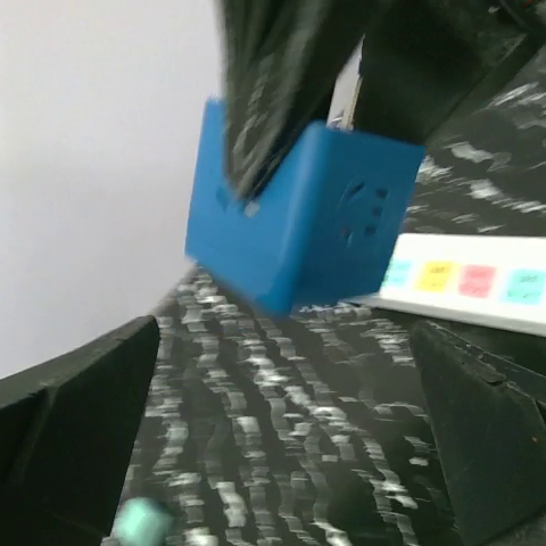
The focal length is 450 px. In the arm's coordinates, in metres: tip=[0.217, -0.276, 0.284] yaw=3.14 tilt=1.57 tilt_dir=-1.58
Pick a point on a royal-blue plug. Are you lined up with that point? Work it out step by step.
Royal-blue plug: at (313, 243)
Going straight down, the gripper lands at: (284, 334)
Gap right in the picture ≈ 0.025 m
Gap up in the picture ≈ 0.012 m
Picture right, in the arm's axes = (cos(yaw), sin(yaw)) = (cos(3.14), sin(3.14)) = (-1.000, 0.002)
Picture up, in the arm's axes = (-sin(yaw), cos(yaw)) = (-0.002, -1.000)
Move = gap right * picture right + gap up * picture up = 0.025 * (-1.000, 0.002) + 0.012 * (-0.002, -1.000) = (-0.025, -0.012) m
New position = tip + move = (0.217, -0.276) + (-0.025, -0.012) = (0.192, -0.288) m
Length of the move = sqrt((-0.025)^2 + (-0.012)^2) = 0.028 m
Lined up (within 0.02 m)? 0.028 >= 0.02, so no
